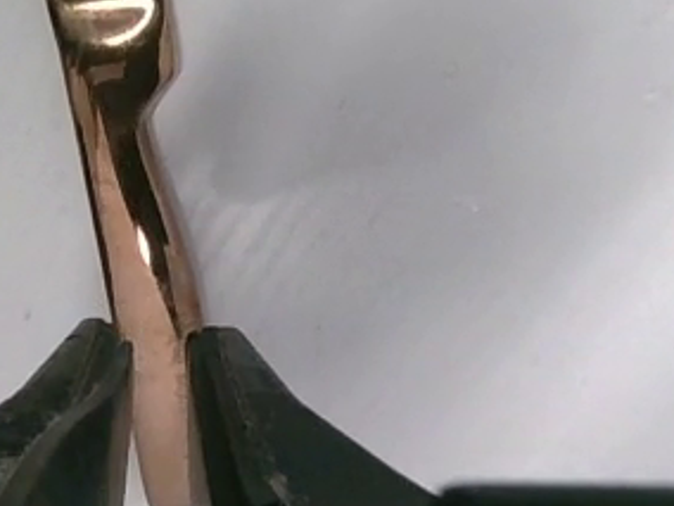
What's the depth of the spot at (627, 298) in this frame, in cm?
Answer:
17.9 cm
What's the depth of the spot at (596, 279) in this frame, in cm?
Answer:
17.7 cm
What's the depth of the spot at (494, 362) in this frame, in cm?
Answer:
18.7 cm
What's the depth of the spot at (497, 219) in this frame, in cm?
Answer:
17.0 cm
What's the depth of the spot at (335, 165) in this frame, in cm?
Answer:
16.4 cm
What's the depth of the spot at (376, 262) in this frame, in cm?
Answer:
17.5 cm
